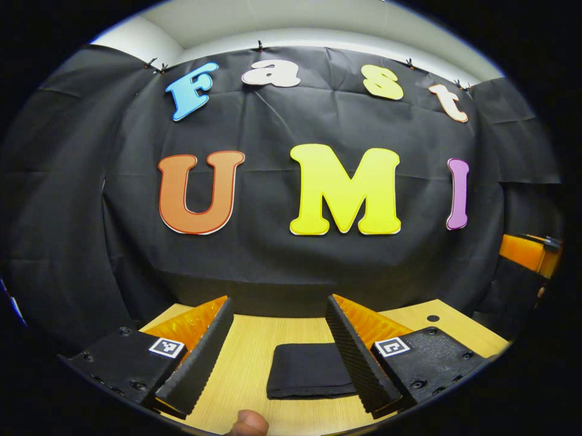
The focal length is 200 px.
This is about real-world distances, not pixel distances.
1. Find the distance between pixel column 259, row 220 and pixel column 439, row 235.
61.3cm
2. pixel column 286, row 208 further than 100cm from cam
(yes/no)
No.
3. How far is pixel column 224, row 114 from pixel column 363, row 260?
~68.3cm
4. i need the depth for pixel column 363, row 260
Roughly 53.1cm.
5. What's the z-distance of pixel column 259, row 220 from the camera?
About 53.0cm.
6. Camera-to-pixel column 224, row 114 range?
The camera is 52.7cm from pixel column 224, row 114.
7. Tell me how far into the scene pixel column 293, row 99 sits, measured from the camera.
Depth: 52.1cm.
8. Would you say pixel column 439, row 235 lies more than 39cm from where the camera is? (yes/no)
Yes.
